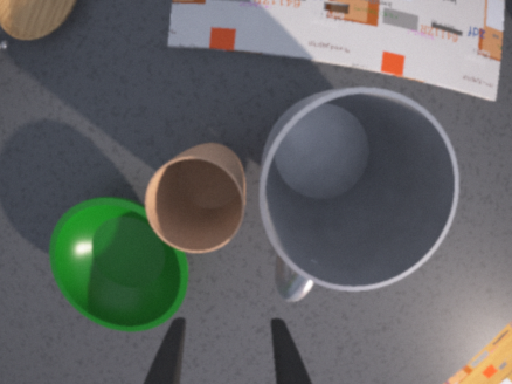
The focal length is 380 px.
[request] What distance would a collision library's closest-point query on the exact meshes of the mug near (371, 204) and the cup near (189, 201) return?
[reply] 0.3 inches
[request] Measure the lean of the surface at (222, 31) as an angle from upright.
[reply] 90°
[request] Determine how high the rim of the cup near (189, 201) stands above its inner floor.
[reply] 2.3 inches
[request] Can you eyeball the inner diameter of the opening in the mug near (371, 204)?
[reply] 2.9 inches
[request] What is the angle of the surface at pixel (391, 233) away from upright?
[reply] 2°
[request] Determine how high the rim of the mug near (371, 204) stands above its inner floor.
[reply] 3.9 inches
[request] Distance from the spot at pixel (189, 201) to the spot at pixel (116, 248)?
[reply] 2.5 inches
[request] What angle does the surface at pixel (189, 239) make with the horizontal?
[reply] 89°
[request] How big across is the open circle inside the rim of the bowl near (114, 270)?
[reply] 3.4 inches
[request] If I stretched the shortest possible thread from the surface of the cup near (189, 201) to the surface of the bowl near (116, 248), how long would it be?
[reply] 0.4 inches
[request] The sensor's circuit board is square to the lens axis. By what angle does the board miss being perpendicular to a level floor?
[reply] 75°
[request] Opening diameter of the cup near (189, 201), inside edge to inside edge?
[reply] 1.7 inches
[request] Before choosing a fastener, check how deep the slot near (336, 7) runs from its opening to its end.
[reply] 0.3 inches
